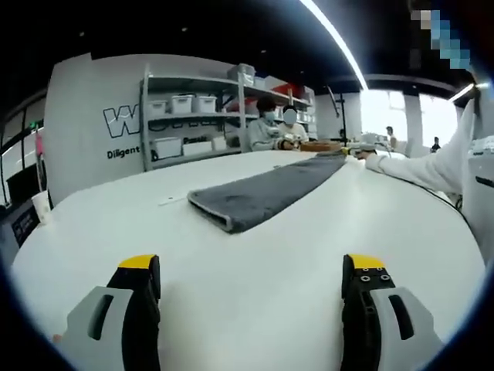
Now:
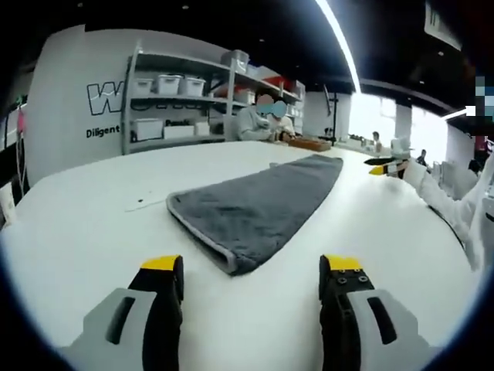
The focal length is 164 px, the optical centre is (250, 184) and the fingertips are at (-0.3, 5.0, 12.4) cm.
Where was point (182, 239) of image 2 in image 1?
[200, 218]
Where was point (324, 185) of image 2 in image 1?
[320, 178]
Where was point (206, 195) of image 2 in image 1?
[221, 188]
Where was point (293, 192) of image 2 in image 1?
[289, 184]
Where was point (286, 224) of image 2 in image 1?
[276, 203]
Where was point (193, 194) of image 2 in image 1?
[209, 190]
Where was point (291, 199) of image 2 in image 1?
[286, 188]
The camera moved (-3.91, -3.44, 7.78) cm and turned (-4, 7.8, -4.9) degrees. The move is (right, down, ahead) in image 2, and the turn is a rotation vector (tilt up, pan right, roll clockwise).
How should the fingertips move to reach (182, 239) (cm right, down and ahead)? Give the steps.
In image 1: (200, 218)
Lens distortion: too large to triangulate
Depth: about 16.1 cm
Right of the camera: about -7.4 cm
Down from the camera: about 6.0 cm
From the fingertips = (right, down, depth) - fingertips = (-7.4, 6.0, 16.1) - (-0.3, 5.0, 12.4) = (-7.1, 1.0, 3.7) cm
Between the fingers? no
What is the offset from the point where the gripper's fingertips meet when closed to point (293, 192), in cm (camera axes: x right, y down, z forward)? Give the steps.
In image 1: (289, 184)
Lens distortion: small
Corrected for the turn = (289, 184) rotated by (4, -7.8, 4.9) degrees = (266, 175)
Shift in x = 266 - 293 = -27 px
Pixels from centre = 266 - 250 = 16 px
Depth = (focal length * move right - pixels from centre * move ahead) / shift = (164 * (-3.91) - 16 * 7.78) / (-27) = (-641.24 - 124.48) / (-27) = -765.72 / (-27) = 28.4 cm
Right of the camera: about 7.7 cm
Down from the camera: about 1.4 cm
From the fingertips = (right, down, depth) - fingertips = (7.7, 1.4, 28.4) - (-0.3, 5.0, 12.4) = (8.0, -3.6, 16.0) cm
Between the fingers? no
